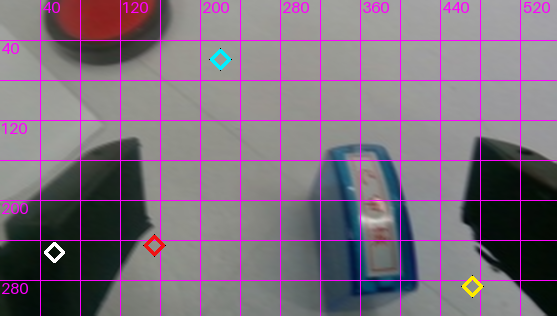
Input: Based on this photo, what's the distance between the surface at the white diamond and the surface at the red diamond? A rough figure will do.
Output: approx 11 centimeters
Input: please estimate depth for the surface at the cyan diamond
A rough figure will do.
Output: Maybe 21 centimeters.
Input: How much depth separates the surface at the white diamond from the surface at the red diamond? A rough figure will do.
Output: Just about 11 centimeters.
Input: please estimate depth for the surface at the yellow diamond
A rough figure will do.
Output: Somewhere near 16 centimeters.
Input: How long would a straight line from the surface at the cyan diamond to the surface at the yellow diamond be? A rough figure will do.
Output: I get 16 centimeters.
